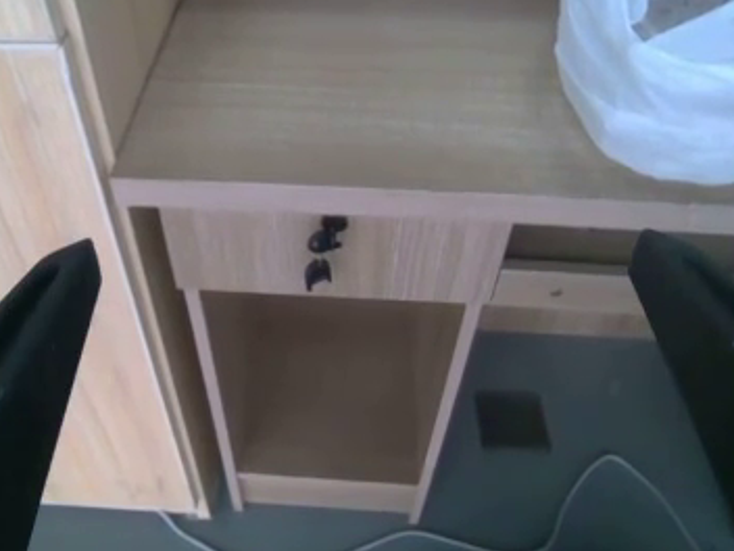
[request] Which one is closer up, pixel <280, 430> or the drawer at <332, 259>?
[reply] Looks like the drawer at <332, 259>.
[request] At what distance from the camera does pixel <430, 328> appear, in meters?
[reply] Estimated at 0.829 meters.
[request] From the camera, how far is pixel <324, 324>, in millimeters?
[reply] I'd estimate 1031 millimeters.
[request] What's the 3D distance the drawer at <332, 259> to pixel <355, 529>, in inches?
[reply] ~21.8 inches
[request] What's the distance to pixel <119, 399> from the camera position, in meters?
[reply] The camera is 0.680 meters from pixel <119, 399>.
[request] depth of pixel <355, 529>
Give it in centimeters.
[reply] Pixel <355, 529> sits about 95.9 centimeters away.
